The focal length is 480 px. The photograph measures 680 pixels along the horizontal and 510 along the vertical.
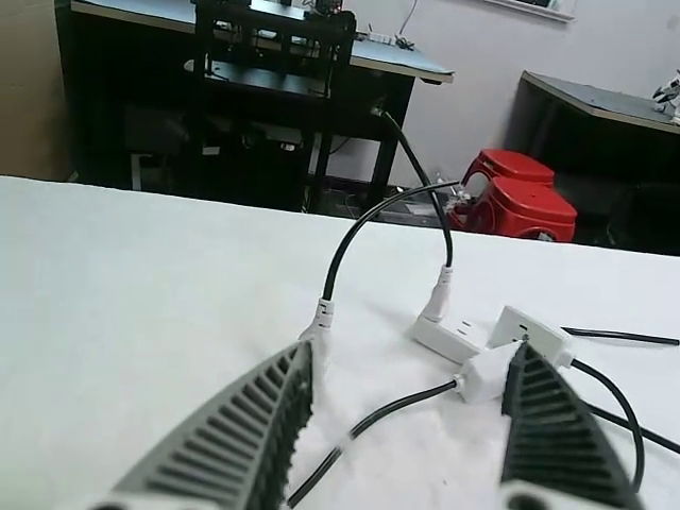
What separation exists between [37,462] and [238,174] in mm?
1138

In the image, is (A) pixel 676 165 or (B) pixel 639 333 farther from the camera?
(A) pixel 676 165

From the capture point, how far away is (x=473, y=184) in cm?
166.7

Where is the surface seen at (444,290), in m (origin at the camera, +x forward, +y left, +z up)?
(0.310, -0.074, -0.026)

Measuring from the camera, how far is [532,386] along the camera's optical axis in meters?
0.104

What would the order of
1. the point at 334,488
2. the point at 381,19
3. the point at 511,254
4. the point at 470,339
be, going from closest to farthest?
1. the point at 334,488
2. the point at 470,339
3. the point at 511,254
4. the point at 381,19

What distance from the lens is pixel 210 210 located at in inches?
14.91

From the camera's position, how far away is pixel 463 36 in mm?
1675

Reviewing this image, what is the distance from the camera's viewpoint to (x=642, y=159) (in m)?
1.721

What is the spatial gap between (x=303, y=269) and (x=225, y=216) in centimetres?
8.1

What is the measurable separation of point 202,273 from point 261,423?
0.232 m

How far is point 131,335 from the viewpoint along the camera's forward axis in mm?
263

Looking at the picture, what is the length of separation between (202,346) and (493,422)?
0.169 meters

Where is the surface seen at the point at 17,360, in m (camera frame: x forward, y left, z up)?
(0.235, 0.152, -0.054)

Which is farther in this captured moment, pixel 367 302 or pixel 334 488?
pixel 367 302

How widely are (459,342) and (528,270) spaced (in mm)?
154

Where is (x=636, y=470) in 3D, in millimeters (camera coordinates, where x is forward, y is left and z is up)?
(267, -171, -122)

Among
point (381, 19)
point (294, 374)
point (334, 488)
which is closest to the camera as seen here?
point (294, 374)

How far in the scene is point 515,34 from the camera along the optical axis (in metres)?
1.690

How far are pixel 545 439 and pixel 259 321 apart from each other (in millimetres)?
219

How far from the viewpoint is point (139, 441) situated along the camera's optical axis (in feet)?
0.715

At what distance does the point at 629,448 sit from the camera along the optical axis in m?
0.281

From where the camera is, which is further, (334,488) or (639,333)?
(639,333)
